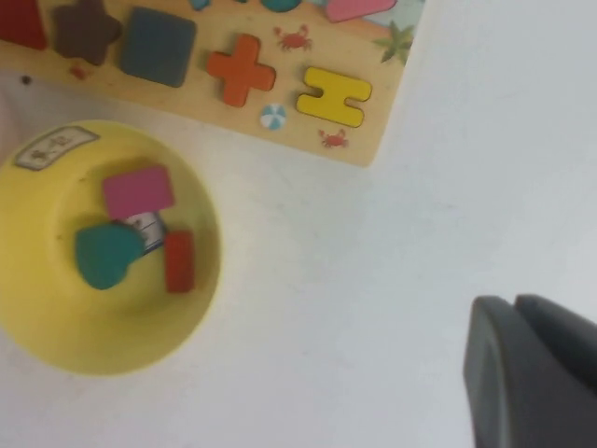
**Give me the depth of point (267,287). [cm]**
31

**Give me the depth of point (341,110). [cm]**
28

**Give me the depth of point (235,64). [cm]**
29

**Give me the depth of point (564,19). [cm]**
28

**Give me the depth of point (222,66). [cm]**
29

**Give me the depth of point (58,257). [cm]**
31

